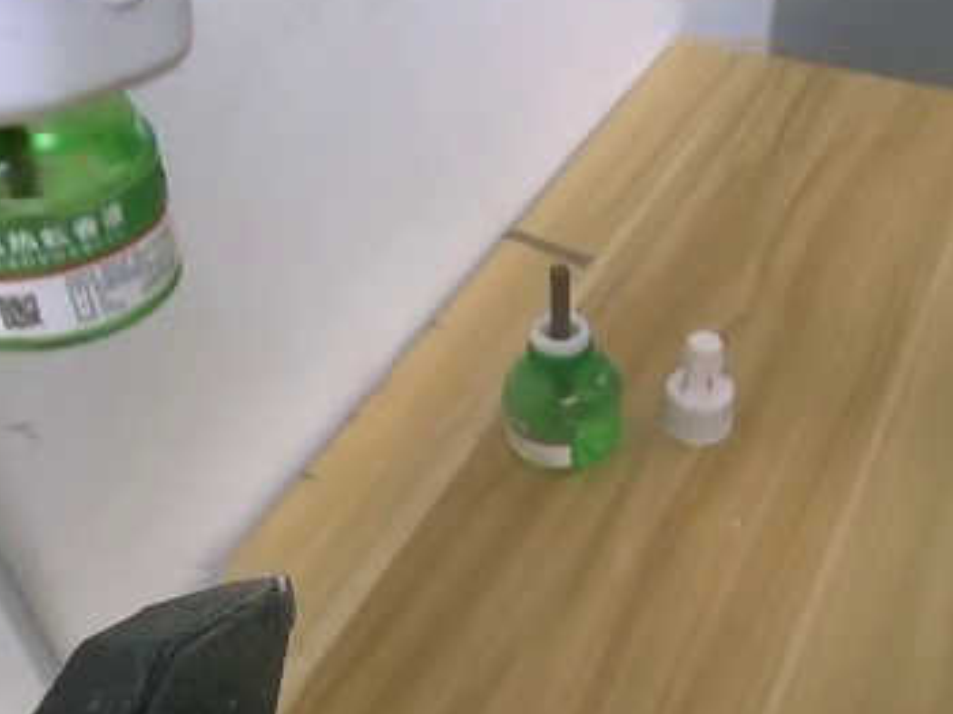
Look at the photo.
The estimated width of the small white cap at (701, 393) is 0.025 m.
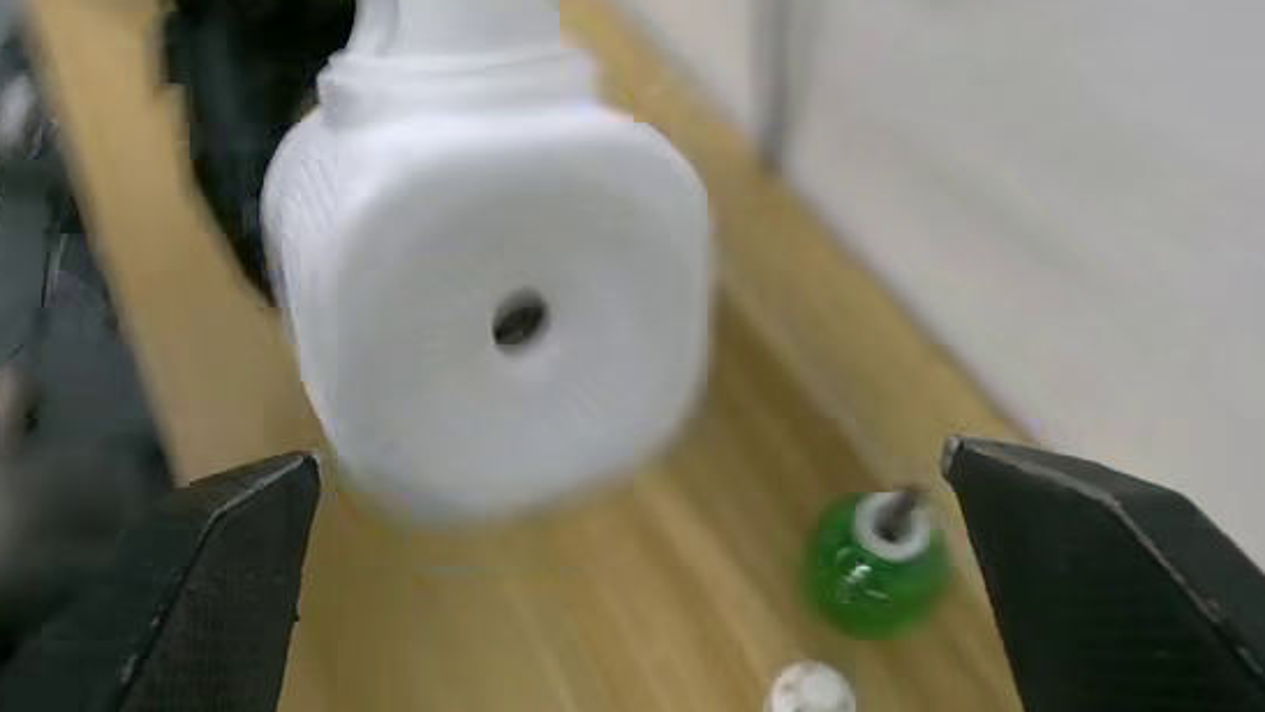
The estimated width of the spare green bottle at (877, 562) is 0.047 m.
